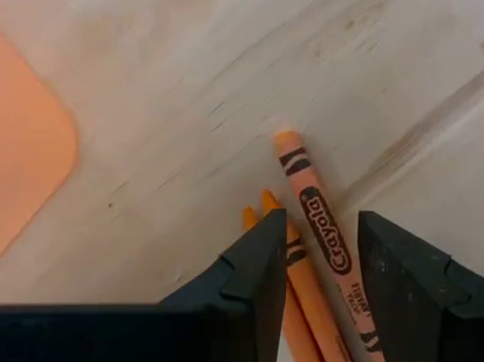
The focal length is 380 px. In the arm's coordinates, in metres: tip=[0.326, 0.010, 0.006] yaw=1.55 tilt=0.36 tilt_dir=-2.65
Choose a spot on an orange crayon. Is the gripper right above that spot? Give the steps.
Orange crayon: at (294, 322)
Going straight down, the gripper lands at: (327, 220)
Error right in the image: about -0.011 m
Error up in the image: about -0.033 m
Image right, in the arm's axes = (cos(yaw), sin(yaw)) = (cos(1.55), sin(1.55)) = (0.021, 1.000)
Image up, in the arm's axes = (-sin(yaw), cos(yaw)) = (-1.000, 0.021)
Move = error right * image right + error up * image up = -0.011 * (0.021, 1.000) + (-0.033) * (-1.000, 0.021) = (0.033, -0.012) m
New position = tip + move = (0.326, 0.010) + (0.033, -0.012) = (0.359, -0.002) m
Length of the move = sqrt(0.033^2 + (-0.012)^2) = 0.035 m
Lined up (within 0.02 m)? 0.035 >= 0.02, so no
